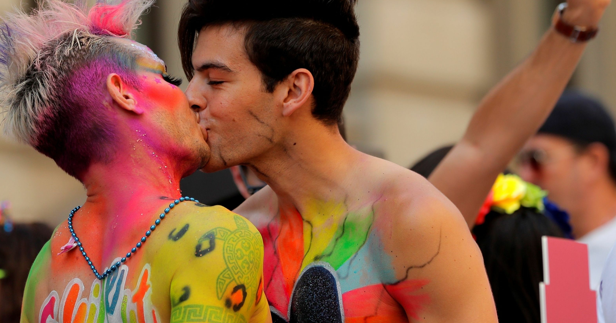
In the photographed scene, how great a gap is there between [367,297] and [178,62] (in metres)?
12.3

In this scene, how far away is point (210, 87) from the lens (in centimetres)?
559

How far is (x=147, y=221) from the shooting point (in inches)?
187

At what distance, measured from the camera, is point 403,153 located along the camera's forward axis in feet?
53.1

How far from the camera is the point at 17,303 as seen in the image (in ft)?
34.4

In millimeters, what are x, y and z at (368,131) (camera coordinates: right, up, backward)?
(477, 235, -15986)

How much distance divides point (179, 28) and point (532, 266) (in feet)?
10.4

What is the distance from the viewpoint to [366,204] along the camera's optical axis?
5393 millimetres

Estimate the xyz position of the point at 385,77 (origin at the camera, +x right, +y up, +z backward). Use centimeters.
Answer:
(62, 67, -1616)

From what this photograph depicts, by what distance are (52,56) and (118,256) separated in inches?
25.0

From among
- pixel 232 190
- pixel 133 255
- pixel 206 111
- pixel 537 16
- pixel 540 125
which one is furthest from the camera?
pixel 537 16

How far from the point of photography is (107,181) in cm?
502

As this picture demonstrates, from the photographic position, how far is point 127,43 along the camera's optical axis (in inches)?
206

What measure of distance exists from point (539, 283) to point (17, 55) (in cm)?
269

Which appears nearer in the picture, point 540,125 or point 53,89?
point 53,89

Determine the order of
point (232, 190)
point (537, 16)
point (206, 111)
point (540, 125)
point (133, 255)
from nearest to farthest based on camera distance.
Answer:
point (133, 255)
point (206, 111)
point (540, 125)
point (232, 190)
point (537, 16)

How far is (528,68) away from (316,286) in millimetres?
2592

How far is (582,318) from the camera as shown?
5.09 meters

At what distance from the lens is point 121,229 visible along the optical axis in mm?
4835

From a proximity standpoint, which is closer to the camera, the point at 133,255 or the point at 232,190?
the point at 133,255

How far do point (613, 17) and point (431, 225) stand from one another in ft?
54.4

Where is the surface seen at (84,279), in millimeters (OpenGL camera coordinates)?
(-550, -289, -4925)
